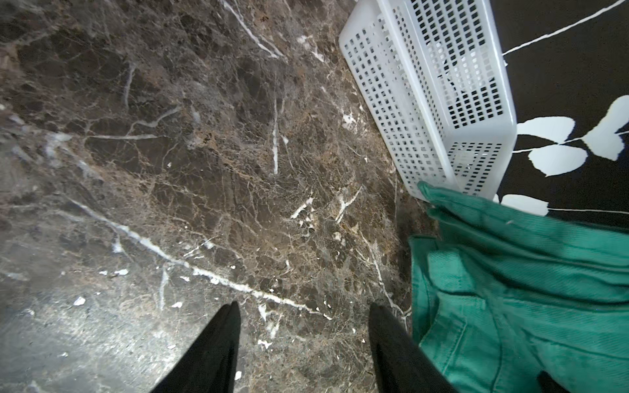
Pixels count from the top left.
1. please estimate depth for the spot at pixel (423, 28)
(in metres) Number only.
0.386
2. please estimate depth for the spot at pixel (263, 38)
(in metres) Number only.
0.257
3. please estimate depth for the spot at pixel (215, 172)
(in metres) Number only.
0.227
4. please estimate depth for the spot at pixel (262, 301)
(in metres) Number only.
0.252
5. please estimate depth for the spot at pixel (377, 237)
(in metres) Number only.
0.357
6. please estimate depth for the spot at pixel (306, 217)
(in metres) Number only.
0.286
